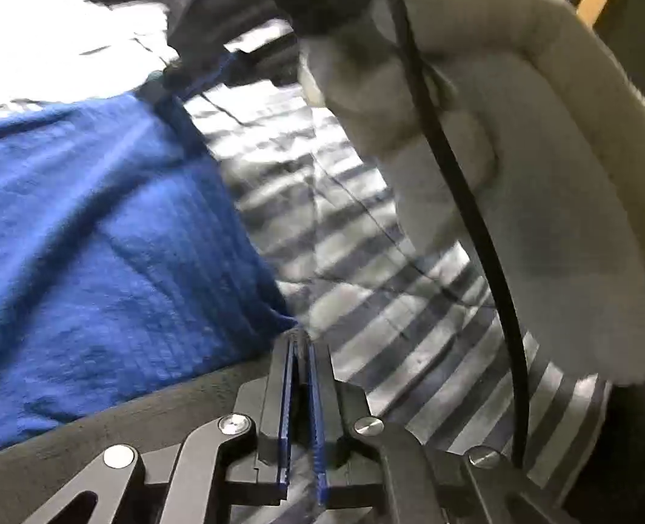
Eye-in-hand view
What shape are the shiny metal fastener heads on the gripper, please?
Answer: Round
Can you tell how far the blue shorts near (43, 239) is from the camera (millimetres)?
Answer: 127 millimeters
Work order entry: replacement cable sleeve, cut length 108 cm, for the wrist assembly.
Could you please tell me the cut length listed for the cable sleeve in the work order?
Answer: The listed cut length is 108 cm.
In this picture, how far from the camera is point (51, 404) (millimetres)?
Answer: 104 millimeters
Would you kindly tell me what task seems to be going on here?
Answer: Handling a piece of fabric
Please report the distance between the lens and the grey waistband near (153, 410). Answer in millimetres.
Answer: 116 millimeters
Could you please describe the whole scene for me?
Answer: A blue piece of fabric with a dark grey band along its lower edge is on the left, above a grey and white striped cloth. A soft-looking beige object is on the right, with a black cable running in front of it. Dark gripper parts are visible at the bottom, and another dark mechanical part is near the top.
